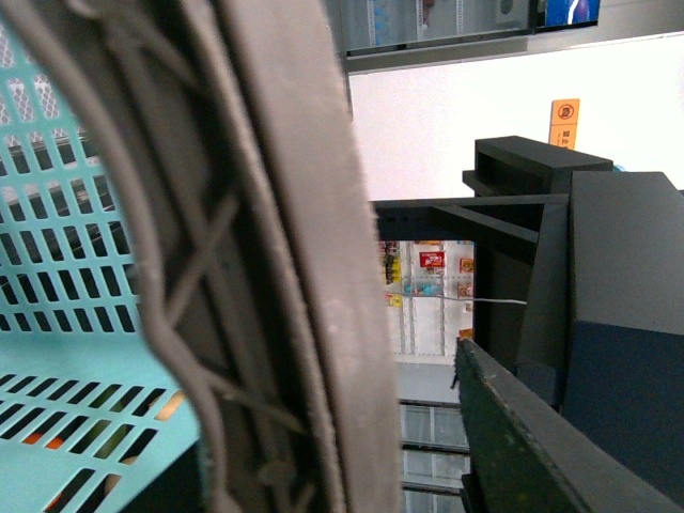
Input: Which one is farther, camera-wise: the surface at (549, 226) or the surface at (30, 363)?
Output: The surface at (549, 226).
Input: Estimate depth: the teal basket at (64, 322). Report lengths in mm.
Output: 288 millimeters.
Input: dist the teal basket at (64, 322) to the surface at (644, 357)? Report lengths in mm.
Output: 373 millimeters.
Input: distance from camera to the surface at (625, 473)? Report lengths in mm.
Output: 62 millimeters.
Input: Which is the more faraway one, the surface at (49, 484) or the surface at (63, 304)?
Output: The surface at (63, 304).
